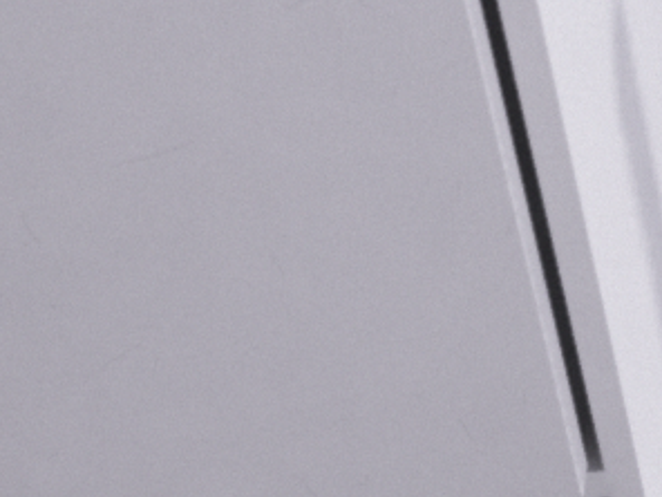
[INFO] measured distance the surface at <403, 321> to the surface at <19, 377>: 8.8 cm
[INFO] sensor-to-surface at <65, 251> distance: 38.1 cm
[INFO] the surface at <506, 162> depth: 35.6 cm
